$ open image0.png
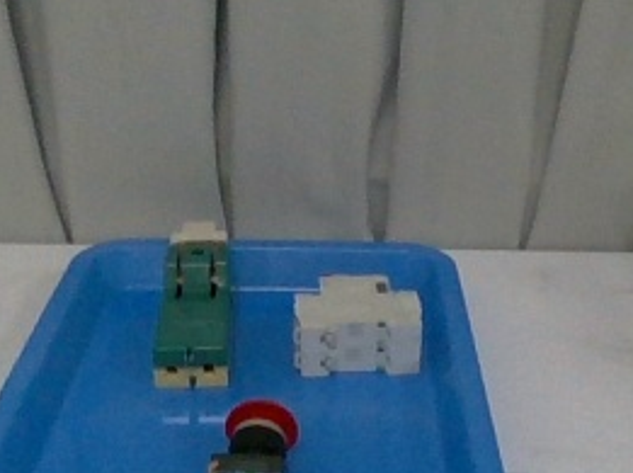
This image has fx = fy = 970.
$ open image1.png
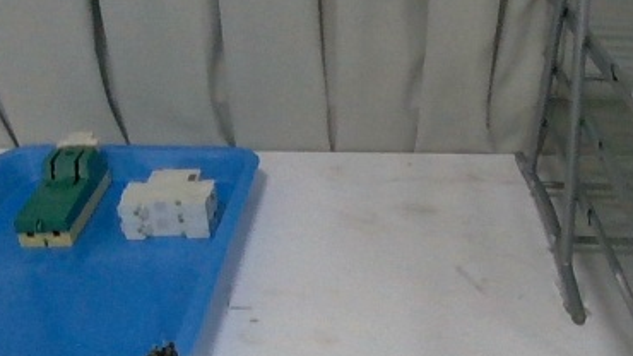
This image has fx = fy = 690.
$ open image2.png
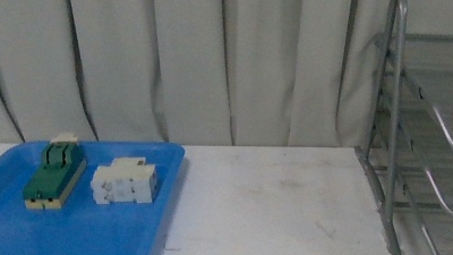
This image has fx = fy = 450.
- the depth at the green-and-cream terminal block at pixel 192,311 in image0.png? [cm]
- 60.6cm
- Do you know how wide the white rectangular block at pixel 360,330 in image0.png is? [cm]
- 7.7cm
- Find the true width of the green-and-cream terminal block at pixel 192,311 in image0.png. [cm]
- 4.4cm
